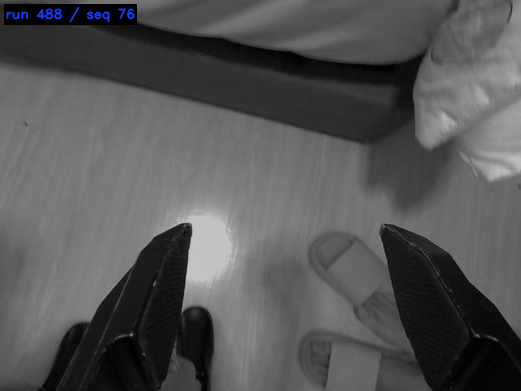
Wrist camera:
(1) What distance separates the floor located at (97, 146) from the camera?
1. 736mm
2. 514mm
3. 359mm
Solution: 1. 736mm
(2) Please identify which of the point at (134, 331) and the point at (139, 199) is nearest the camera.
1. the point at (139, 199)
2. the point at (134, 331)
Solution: 2. the point at (134, 331)
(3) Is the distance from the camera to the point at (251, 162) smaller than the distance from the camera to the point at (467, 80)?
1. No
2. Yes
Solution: 1. No
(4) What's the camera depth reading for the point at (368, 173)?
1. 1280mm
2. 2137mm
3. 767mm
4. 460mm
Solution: 3. 767mm
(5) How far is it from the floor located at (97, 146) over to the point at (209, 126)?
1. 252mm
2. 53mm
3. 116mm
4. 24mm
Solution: 1. 252mm
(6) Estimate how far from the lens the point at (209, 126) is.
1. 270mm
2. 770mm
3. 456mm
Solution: 2. 770mm
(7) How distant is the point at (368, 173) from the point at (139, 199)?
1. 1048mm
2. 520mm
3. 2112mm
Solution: 2. 520mm
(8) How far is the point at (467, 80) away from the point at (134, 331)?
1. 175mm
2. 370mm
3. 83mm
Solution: 2. 370mm
